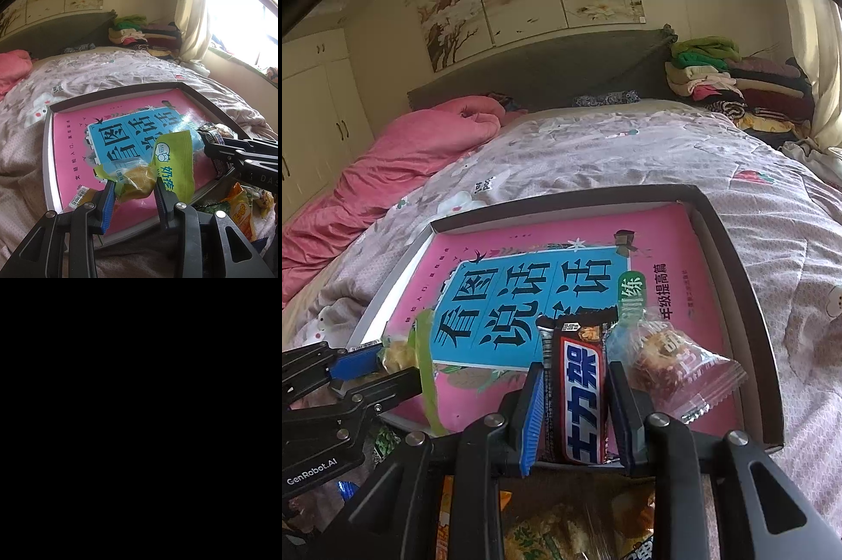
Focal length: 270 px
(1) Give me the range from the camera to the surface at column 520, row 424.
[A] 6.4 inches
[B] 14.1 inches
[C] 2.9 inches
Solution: [C] 2.9 inches
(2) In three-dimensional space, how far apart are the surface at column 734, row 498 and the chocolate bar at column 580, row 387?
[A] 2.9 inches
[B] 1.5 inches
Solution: [A] 2.9 inches
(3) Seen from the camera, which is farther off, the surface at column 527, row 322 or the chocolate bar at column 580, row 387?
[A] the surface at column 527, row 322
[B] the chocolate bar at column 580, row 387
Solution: [A] the surface at column 527, row 322
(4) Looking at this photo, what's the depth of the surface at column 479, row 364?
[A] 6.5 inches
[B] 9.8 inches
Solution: [A] 6.5 inches
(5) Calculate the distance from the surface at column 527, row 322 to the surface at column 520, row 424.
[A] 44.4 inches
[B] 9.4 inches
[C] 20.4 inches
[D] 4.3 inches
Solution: [D] 4.3 inches
